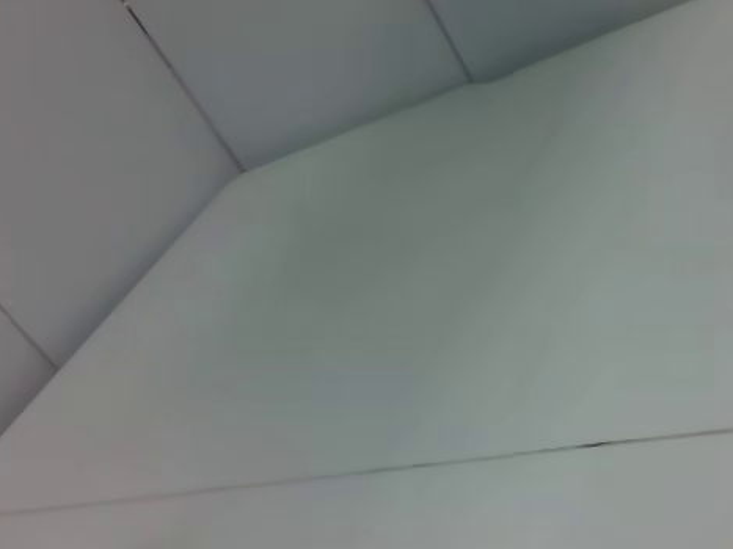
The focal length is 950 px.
How much larger is the depth of the point at <77, 312> than that of the point at <689, 306>? (in metres)
0.613 m

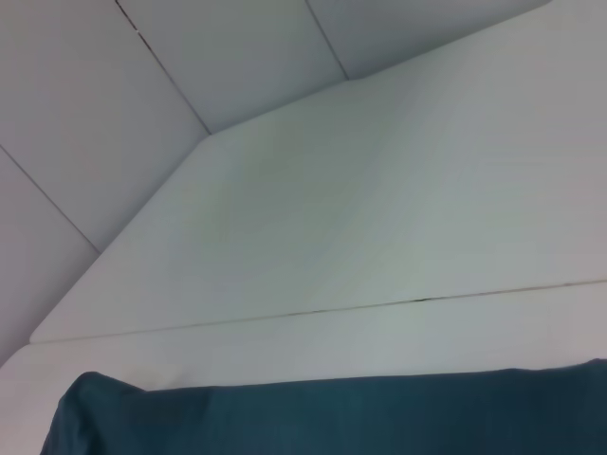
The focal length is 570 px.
How much larger is the depth of the point at <255, 49> than that of the point at <247, 265>? (in metres)
0.394 m

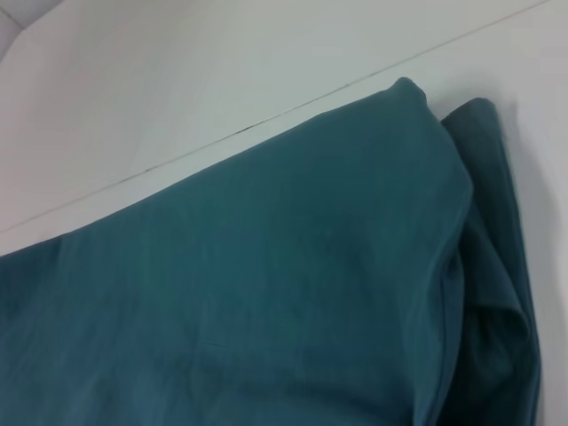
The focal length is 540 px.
How much larger is the depth of the point at <14, 150> than that of the point at <454, 172>? (in metres)
0.462 m

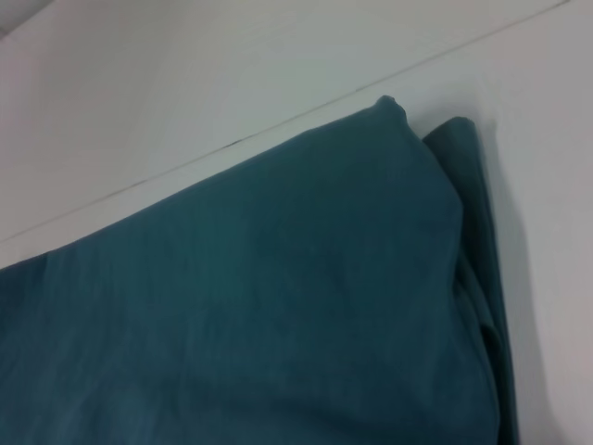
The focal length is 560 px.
How much larger is the depth of the point at <423, 237> than that of the point at <577, 336>? (in metres)
0.065 m

